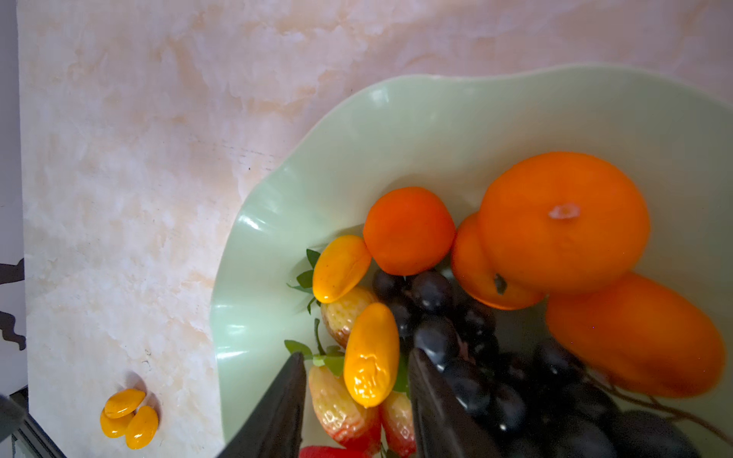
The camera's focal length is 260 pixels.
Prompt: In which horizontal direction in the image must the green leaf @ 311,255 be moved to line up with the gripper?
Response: Right

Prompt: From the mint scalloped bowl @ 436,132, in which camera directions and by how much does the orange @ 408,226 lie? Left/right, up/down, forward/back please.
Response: Left: 0.7 cm, then down: 3.2 cm, then forward: 1.7 cm

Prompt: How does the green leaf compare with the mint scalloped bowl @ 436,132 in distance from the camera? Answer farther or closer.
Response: Farther

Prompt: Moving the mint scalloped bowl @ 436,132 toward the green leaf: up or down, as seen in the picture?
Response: Down

